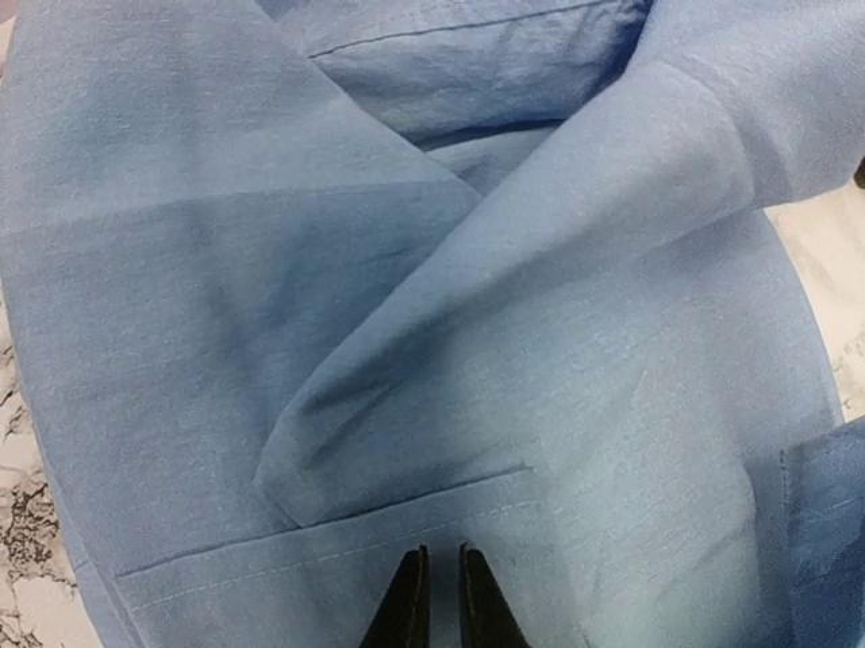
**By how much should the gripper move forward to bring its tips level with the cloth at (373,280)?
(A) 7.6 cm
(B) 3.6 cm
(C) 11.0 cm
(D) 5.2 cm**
B

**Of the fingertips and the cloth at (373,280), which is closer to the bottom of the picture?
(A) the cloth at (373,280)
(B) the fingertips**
B

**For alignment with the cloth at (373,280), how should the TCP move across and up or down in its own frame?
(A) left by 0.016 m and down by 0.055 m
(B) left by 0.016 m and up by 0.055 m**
B

